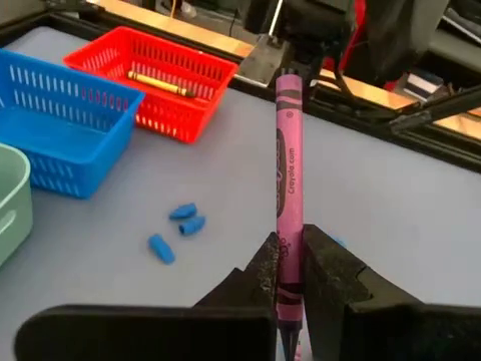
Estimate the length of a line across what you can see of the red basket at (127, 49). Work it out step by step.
True size ≈ 15.3 cm
Edges: (70, 54), (217, 105)
Size in pixels = √((217 - 70)² + (105 - 54)²) = 156 px
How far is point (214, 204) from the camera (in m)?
0.300
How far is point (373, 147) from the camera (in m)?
0.420
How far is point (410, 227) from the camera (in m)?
0.334
